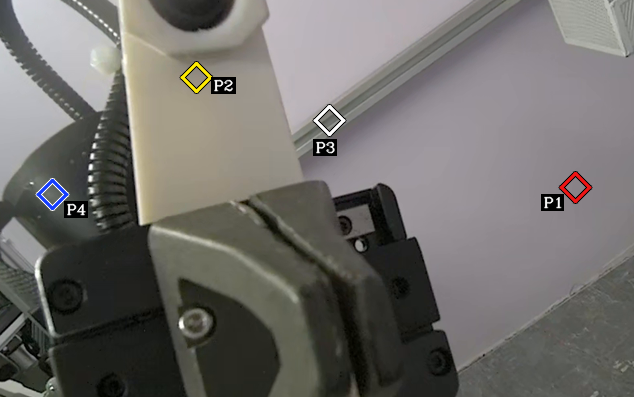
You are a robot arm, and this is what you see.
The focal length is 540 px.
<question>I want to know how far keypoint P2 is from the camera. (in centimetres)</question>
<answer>roughly 15.4 centimetres</answer>
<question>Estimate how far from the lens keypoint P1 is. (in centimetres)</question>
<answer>roughly 74.0 centimetres</answer>
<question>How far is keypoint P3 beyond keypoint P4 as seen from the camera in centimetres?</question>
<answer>roughly 49.0 centimetres</answer>
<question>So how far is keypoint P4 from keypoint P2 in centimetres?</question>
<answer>roughly 8.6 centimetres</answer>
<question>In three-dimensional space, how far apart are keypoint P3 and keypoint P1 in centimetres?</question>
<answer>roughly 36.6 centimetres</answer>
